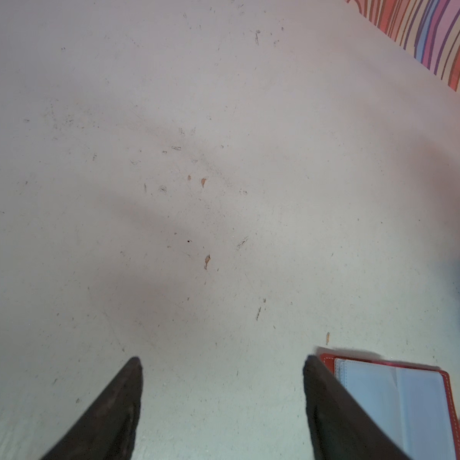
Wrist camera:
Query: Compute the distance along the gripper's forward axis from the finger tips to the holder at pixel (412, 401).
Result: 7.5 centimetres.
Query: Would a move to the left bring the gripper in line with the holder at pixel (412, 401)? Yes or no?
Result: No.
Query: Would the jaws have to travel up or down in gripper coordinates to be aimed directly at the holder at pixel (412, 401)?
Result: Down.
